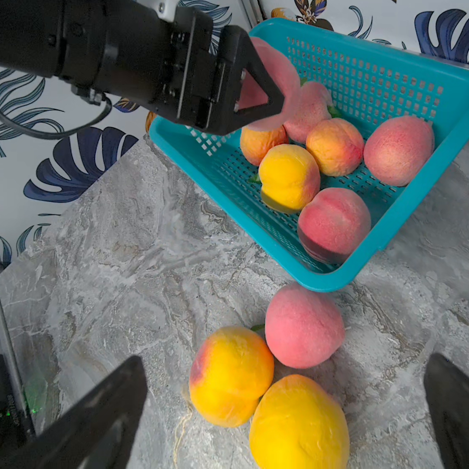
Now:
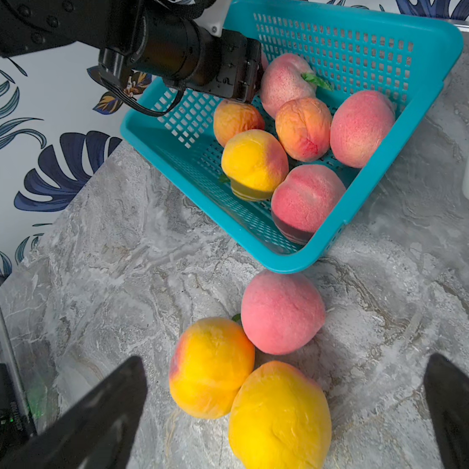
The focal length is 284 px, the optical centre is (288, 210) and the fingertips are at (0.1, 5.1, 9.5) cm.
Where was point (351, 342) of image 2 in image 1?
[366, 361]
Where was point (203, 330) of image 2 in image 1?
[228, 338]
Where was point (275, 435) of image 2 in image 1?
[302, 447]
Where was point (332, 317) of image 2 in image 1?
[348, 336]
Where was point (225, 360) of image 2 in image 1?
[249, 370]
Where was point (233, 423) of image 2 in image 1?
[256, 433]
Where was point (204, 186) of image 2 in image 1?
[231, 194]
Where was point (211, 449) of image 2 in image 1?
[222, 457]
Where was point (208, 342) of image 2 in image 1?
[234, 351]
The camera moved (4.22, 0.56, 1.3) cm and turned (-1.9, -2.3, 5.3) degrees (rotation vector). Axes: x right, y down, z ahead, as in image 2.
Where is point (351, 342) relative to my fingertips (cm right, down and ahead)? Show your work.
Same point in image 1: (366, 361)
Lens distortion: small
Without the rotation = (366, 361) rotated by (1.9, 2.3, -5.3) degrees = (390, 343)
Disparity in x = 390 − 351 = 39 px
Pixels from centre = 390 − 288 = 102 px
Depth = (focal length × move right − pixels from centre × move ahead) / disparity = (284 × 4.22 − 102 × 1.3) / 39 = (1198.48 − 132.6) / 39 = 1065.88 / 39 = 27.3 cm
Right of the camera ≈ 6.1 cm
Down from the camera ≈ 11.9 cm
From the fingertips = (right, down, depth) − fingertips = (6.1, 11.9, 27.3) − (0.1, 5.1, 9.5) = (6.0, 6.8, 17.8) cm
Between the fingers? no
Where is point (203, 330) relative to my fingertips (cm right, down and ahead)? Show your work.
Same point in image 1: (228, 338)
Lens distortion: small
Without the rotation = (228, 338) rotated by (1.9, 2.3, -5.3) degrees = (252, 330)
Disparity in x = 252 − 203 = 49 px
Pixels from centre = 252 − 288 = -36 px
Depth = (focal length × move right − pixels from centre × move ahead) / disparity = (284 × 4.22 − (-36) × 1.3) / 49 = (1198.48 − (-46.8)) / 49 = 1245.28 / 49 = 25.4 cm
Right of the camera ≈ -7.6 cm
Down from the camera ≈ 10.1 cm
From the fingertips = (right, down, depth) − fingertips = (-7.6, 10.1, 25.4) − (0.1, 5.1, 9.5) = (-7.7, 5.0, 15.9) cm
Between the fingers? no
